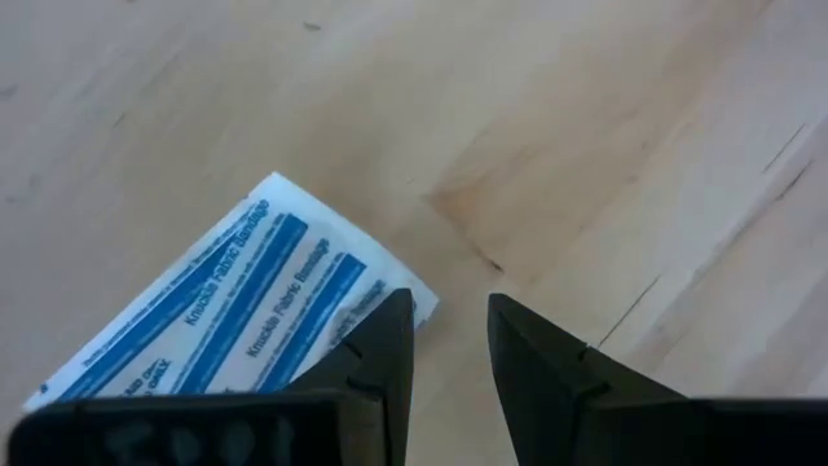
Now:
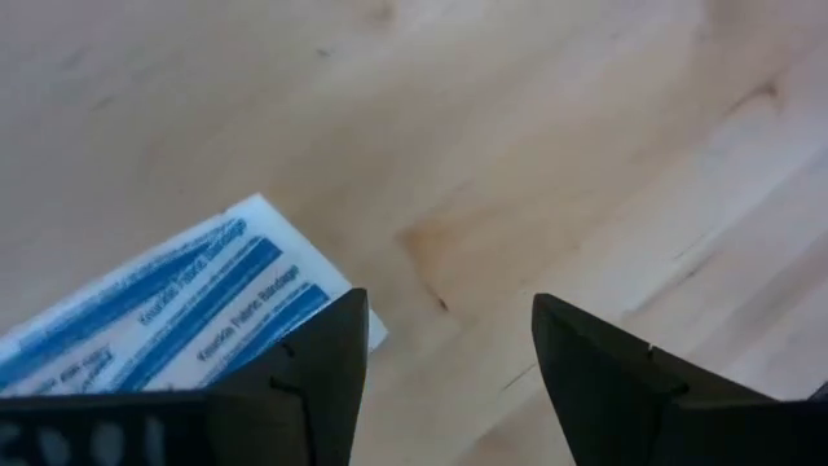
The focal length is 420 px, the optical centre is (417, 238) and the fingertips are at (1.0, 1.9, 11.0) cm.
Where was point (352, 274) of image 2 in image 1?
[388, 241]
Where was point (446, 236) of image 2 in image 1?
[481, 188]
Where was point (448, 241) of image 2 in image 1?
[483, 194]
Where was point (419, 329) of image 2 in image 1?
[474, 295]
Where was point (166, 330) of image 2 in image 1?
[213, 329]
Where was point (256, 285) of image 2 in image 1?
[291, 266]
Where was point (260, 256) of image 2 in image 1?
[289, 234]
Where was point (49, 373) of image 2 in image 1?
[116, 389]
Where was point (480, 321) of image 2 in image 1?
[541, 279]
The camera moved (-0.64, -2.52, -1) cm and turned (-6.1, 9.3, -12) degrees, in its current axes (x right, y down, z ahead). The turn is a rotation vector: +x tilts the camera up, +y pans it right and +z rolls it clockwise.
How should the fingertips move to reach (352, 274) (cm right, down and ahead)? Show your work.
Same point in image 1: (388, 241)
Lens distortion: small
With the camera's turn undone = (388, 241) rotated by (6.1, -9.3, 12) degrees = (323, 182)
Disparity in y = 182 - 274 = -92 px
Pixels from centre = 182 - 238 = -56 px
Depth = (focal length * move down - pixels from centre * move ahead) / disparity = (420 * (-2.52) - (-56) * (-1)) / (-92) = (-1058.4 - 56) / (-92) = -1114.4 / (-92) = 12.1 cm
Right of the camera = (x - centre x) * depth / focal length = (352 - 417) * 12.1 / 420 = -1.9 cm
Down from the camera = (y - centre y) * depth / focal length = (274 - 238) * 12.1 / 420 = 1.0 cm
From the fingertips = (right, down, depth) - fingertips = (-1.9, 1.0, 12.1) - (1.0, 1.9, 11.0) = (-2.9, -0.9, 1.1) cm
Between the fingers? maybe
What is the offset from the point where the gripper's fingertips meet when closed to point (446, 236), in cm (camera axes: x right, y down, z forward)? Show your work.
Same point in image 1: (481, 188)
Lens distortion: small
With the camera's turn undone = (481, 188) rotated by (6.1, -9.3, 12) degrees = (427, 151)
Disparity in y = 151 - 236 = -85 px
Pixels from centre = 151 - 238 = -87 px
Depth = (focal length * move down - pixels from centre * move ahead) / disparity = (420 * (-2.52) - (-87) * (-1)) / (-85) = (-1058.4 - 87) / (-85) = -1145.4 / (-85) = 13.5 cm
Right of the camera = (x - centre x) * depth / focal length = (446 - 417) * 13.5 / 420 = 0.9 cm
Down from the camera = (y - centre y) * depth / focal length = (236 - 238) * 13.5 / 420 = -0.1 cm
From the fingertips = (right, down, depth) - fingertips = (0.9, -0.1, 13.5) - (1.0, 1.9, 11.0) = (-0.1, -2.0, 2.5) cm
Between the fingers? no
